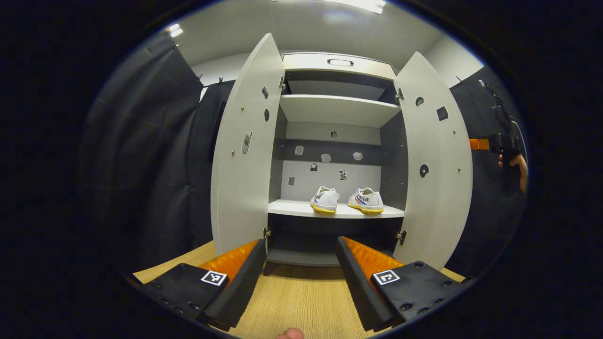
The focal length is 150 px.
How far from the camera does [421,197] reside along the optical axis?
0.319m

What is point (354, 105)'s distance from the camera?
0.498 meters

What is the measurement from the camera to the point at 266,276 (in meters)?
0.433

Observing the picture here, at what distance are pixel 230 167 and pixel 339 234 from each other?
62.9cm

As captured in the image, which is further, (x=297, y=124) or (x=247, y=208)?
(x=297, y=124)

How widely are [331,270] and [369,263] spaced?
57.3 cm

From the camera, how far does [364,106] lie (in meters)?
0.485

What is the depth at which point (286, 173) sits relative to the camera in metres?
0.724

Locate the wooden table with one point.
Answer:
(301, 301)

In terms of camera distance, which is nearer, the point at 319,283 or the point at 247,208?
the point at 247,208

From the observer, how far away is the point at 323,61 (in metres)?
0.465

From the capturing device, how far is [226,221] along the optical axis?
0.714 feet

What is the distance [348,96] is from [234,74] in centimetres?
107.6

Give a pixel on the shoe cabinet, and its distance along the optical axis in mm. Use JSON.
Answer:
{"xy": [337, 110], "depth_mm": 564}

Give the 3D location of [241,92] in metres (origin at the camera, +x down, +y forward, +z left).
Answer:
(-0.169, 0.227, 0.110)

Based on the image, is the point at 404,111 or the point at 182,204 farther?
the point at 182,204

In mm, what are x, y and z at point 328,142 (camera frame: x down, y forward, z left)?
(-164, 705, -132)

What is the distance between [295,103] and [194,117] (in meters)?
0.809

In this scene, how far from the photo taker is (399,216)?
15.88 inches
